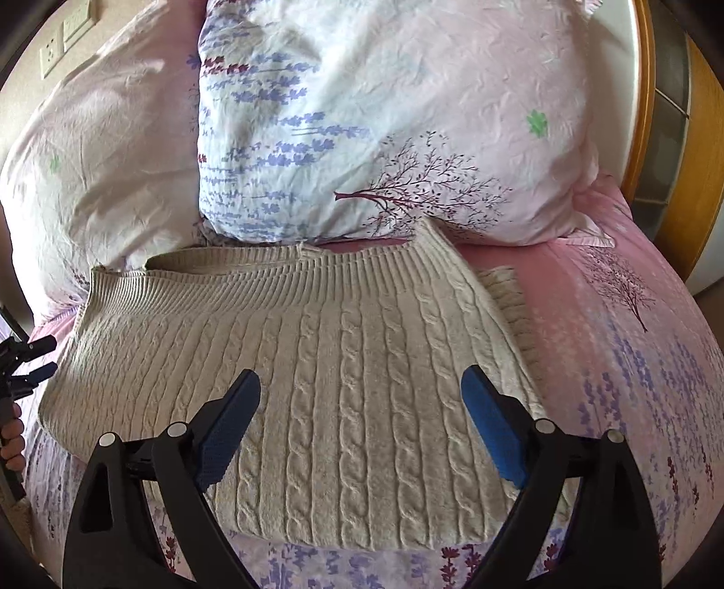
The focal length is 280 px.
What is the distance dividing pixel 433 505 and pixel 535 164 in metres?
0.247

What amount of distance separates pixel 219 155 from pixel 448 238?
0.707 feet

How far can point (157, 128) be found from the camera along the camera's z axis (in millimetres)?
181

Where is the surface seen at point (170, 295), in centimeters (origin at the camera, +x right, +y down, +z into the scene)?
(-19.3, 0.1, 23.6)

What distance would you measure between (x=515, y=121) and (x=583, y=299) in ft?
0.545

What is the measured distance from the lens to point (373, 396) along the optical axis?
0.146 m

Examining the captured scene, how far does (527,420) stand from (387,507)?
85 millimetres

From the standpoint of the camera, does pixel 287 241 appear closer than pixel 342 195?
No

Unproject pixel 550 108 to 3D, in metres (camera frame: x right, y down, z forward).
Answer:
(0.157, -0.154, 0.153)

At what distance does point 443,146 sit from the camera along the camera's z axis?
0.181m

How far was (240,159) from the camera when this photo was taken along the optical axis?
0.657ft

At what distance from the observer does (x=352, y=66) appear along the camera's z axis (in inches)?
6.05

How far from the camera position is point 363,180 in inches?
8.04

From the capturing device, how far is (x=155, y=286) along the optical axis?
9.37 inches

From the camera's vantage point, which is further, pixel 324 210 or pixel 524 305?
pixel 324 210

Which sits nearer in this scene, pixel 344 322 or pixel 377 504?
pixel 377 504

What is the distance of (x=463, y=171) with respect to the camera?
190 millimetres
